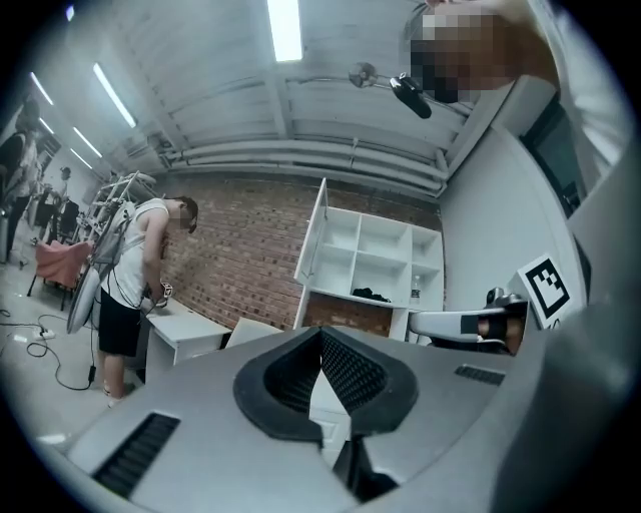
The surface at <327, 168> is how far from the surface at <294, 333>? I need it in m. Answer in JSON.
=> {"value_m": 1.76}
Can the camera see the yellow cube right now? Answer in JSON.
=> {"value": false}
